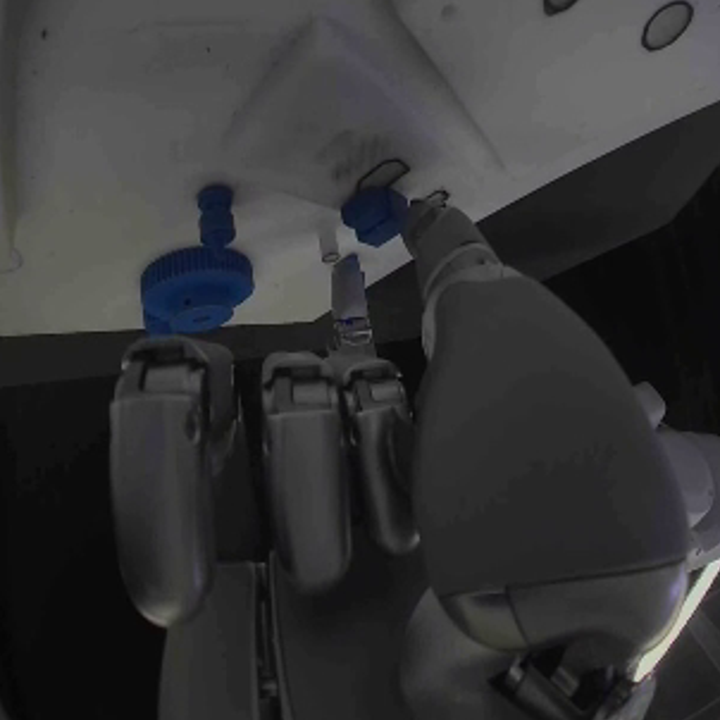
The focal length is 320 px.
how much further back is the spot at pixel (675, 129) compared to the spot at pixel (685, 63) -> about 5.5 centimetres
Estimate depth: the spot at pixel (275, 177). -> about 10.6 centimetres
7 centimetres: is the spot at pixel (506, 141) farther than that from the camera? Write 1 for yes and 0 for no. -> 1
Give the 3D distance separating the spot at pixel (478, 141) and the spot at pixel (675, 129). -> about 15.9 centimetres
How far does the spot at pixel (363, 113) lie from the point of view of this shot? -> about 8.8 centimetres
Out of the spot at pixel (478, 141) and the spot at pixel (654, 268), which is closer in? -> the spot at pixel (478, 141)
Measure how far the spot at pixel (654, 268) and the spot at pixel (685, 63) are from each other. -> about 128.9 centimetres
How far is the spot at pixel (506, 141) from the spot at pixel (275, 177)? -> about 9.5 centimetres
